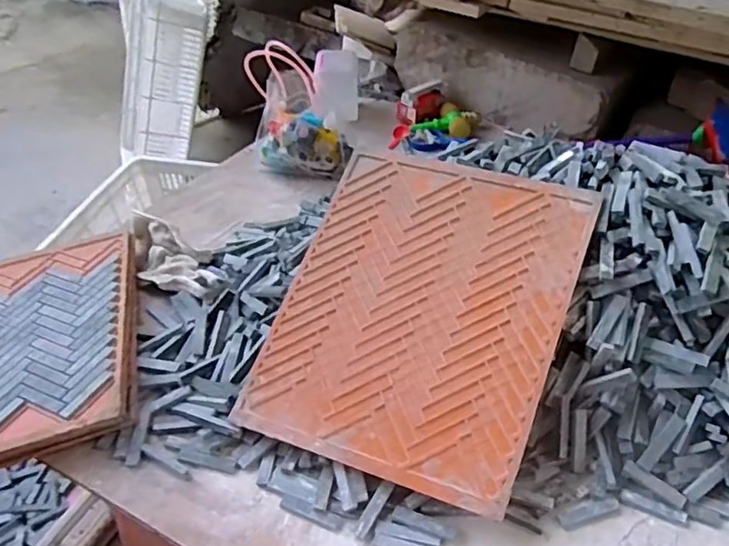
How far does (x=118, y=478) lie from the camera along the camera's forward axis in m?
0.639

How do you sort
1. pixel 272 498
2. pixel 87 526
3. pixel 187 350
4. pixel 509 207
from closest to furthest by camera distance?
pixel 272 498, pixel 509 207, pixel 187 350, pixel 87 526

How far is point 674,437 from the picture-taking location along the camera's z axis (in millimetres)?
581

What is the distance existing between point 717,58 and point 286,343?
86.2 centimetres

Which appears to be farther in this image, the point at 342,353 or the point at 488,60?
the point at 488,60

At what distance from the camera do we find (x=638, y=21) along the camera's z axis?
1.014 m

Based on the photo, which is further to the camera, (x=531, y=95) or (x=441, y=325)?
(x=531, y=95)

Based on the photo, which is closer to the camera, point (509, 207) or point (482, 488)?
point (482, 488)

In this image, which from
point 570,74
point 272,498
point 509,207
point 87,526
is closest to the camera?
point 272,498

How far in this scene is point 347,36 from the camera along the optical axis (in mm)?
1310

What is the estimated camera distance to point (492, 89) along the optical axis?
4.059 ft

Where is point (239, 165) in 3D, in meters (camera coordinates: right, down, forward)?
(-0.223, -0.193, 1.141)

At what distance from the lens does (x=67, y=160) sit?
186.7 centimetres

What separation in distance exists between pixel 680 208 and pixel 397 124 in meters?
0.747

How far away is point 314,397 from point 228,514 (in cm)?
14.5

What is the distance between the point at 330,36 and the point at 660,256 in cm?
120.3

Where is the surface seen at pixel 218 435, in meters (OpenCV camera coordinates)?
(-0.158, 0.180, 0.667)

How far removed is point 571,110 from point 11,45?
1993 mm

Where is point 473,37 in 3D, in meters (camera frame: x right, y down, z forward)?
(0.223, -0.470, 1.238)

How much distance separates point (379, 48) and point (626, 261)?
2.916 ft

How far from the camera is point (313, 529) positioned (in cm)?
58.6

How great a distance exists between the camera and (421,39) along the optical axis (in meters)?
1.267

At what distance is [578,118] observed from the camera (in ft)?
3.811
